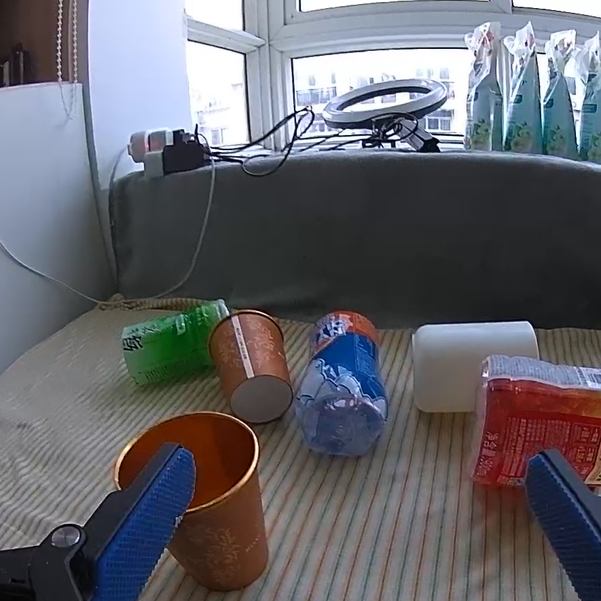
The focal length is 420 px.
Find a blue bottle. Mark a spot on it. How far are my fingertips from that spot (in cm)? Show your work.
Where the fingertips would meet: at (360, 449), depth ≈ 12.9 cm
Blue bottle: at (344, 387), depth ≈ 28.7 cm
Forward = object depth − fingertip depth = 28.7 − 12.9 = 15.8 cm
Right of the fingertips ≈ -0.9 cm
Down from the fingertips ≈ 0.0 cm
Total distance = √(forward² + right² + down²) = √(15.8² + (-0.9)² + 0.0²) = 15.8 cm
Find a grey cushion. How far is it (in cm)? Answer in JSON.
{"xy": [403, 230], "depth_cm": 50.6}
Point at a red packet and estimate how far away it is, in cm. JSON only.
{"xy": [551, 421], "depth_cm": 22.5}
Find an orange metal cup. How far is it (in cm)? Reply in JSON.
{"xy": [212, 516], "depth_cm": 16.7}
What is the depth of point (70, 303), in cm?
60.0
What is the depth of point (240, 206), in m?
0.540
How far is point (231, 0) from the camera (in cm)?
97.6
